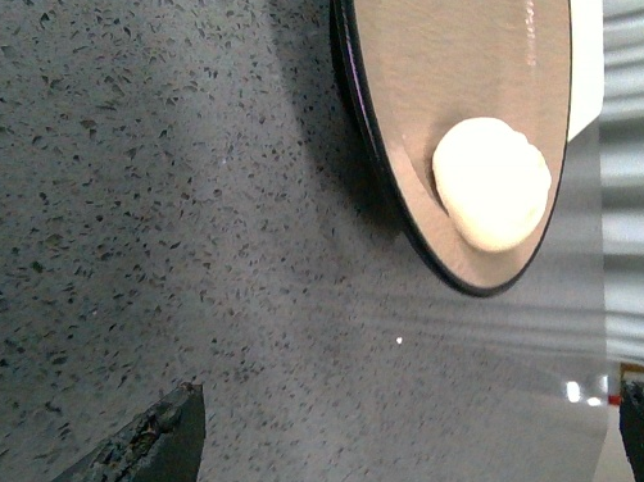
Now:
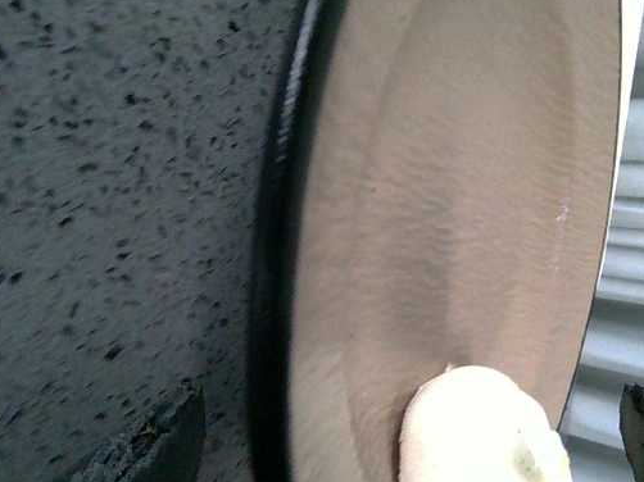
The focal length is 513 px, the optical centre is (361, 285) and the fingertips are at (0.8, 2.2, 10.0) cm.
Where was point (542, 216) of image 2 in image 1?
[512, 22]
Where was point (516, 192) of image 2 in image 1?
[488, 7]
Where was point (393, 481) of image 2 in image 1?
[435, 193]
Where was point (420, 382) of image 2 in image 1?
[440, 137]
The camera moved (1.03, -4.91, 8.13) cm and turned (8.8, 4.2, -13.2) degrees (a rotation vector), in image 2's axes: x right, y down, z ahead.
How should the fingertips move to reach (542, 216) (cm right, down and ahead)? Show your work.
In image 1: (512, 22)
Lens distortion: small
Corrected for the turn = (512, 22) rotated by (-8.8, -4.2, 13.2) degrees = (508, 152)
Shift in y = 152 − 216 = -64 px
Pixels from centre = 152 − 285 = -133 px
Depth = (focal length × move down − pixels from centre × move ahead) / shift = (513 × (-4.91) − (-133) × 8.13) / (-64) = (-2518.83 − (-1081.29)) / (-64) = -1437.54 / (-64) = 22.5 cm
Right of the camera = (x − centre x) × depth / focal length = (542 − 361) × 22.5 / 513 = 7.9 cm
Down from the camera = (y − centre y) × depth / focal length = (216 − 285) × 22.5 / 513 = -3.0 cm
Offset = (right, down, depth) − fingertips = (7.9, -3.0, 22.5) − (0.8, 2.2, 10.0) = (7.1, -5.2, 12.5) cm
Between the fingers? no
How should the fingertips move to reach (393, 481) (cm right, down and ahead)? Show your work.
In image 1: (435, 193)
Lens distortion: small
Corrected for the turn = (435, 193) rotated by (-8.8, -4.2, 13.2) degrees = (406, 287)
Shift in y = 287 − 481 = -194 px
Pixels from centre = 287 − 285 = 2 px
Depth = (focal length × move down − pixels from centre × move ahead) / shift = (513 × (-4.91) − 2 × 8.13) / (-194) = (-2518.83 − 16.26) / (-194) = -2535.09 / (-194) = 13.1 cm
Right of the camera = (x − centre x) × depth / focal length = (393 − 361) × 13.1 / 513 = 0.8 cm
Down from the camera = (y − centre y) × depth / focal length = (481 − 285) × 13.1 / 513 = 5.0 cm
Offset = (right, down, depth) − fingertips = (0.8, 5.0, 13.1) − (0.8, 2.2, 10.0) = (0.0, 2.8, 3.1) cm
Between the fingers? no
